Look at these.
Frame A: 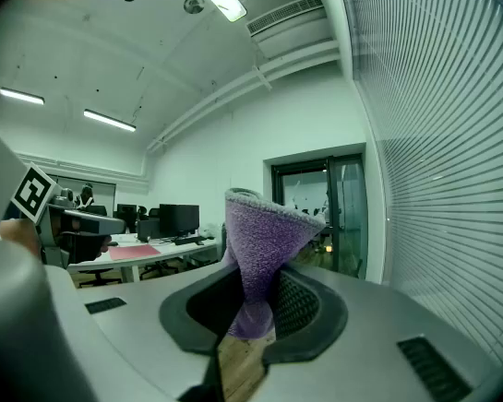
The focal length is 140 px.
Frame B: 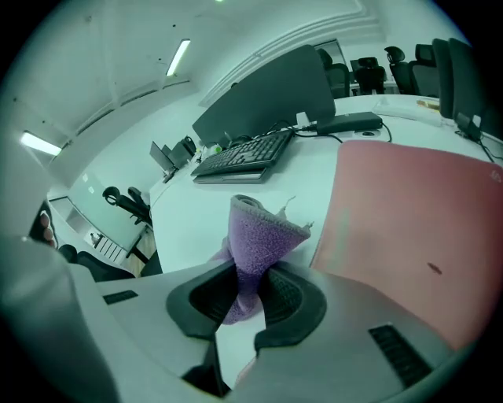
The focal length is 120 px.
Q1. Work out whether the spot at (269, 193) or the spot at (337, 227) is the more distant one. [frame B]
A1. The spot at (269, 193).

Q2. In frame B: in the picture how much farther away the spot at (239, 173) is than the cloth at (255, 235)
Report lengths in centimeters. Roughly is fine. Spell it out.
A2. Twenty centimetres.

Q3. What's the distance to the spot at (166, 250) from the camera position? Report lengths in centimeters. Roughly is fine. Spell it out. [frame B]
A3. Twenty-four centimetres.

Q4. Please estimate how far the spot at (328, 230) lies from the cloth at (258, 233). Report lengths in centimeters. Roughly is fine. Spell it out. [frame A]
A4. One hundred seventy centimetres.

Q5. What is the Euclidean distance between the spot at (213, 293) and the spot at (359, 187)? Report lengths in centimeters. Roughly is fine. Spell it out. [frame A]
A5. One hundred eighty-seven centimetres.

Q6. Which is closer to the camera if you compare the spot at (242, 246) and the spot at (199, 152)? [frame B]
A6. The spot at (242, 246).

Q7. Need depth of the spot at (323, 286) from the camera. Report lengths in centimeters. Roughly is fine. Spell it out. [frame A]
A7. Six centimetres.

